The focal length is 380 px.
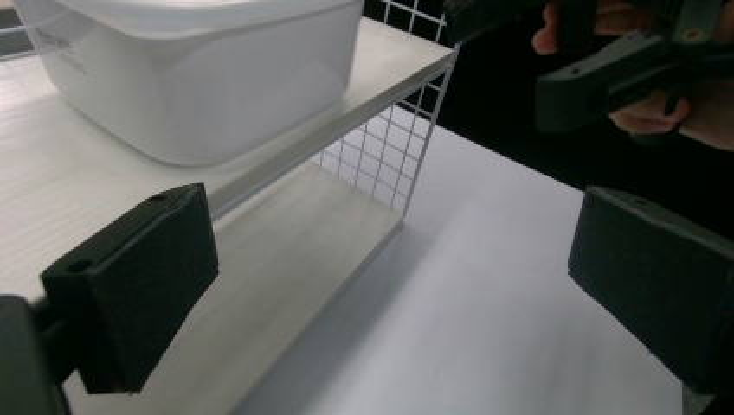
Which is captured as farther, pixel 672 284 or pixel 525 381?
pixel 525 381

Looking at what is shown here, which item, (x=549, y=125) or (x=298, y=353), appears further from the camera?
(x=298, y=353)

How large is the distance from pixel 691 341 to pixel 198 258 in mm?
94

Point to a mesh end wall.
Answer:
(381,156)

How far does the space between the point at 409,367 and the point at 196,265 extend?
271 mm

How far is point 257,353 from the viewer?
0.287m

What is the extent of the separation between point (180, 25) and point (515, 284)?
380mm

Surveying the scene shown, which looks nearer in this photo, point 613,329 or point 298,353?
point 298,353

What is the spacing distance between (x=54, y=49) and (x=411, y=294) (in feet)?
1.023

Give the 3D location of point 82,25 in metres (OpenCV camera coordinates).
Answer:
(-0.089, -0.057, 0.116)

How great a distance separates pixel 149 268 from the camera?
6.8 centimetres

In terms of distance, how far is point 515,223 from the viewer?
0.462 metres

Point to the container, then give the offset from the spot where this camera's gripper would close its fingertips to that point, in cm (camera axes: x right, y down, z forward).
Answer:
(189,78), offset (-6.6, -4.9, 0.6)

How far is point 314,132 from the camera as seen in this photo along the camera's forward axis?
18.3 centimetres

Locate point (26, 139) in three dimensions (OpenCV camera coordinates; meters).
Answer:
(-0.136, -0.027, 0.149)

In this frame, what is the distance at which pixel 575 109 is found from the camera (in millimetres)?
132

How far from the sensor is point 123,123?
0.463 ft

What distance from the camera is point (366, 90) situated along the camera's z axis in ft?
0.730

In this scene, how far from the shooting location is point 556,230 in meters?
0.465
